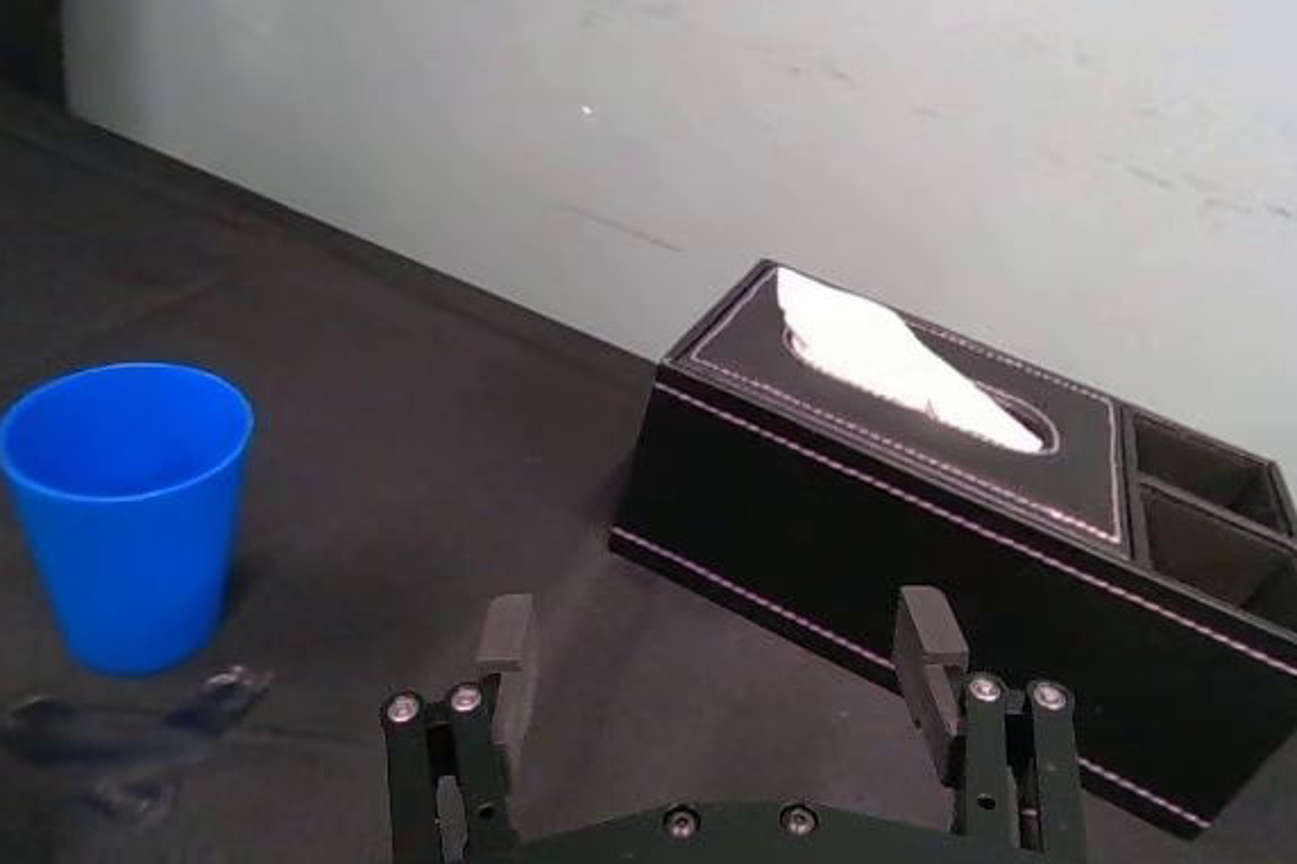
the blue cup at column 119, row 456 depth estimate: 28.5 cm
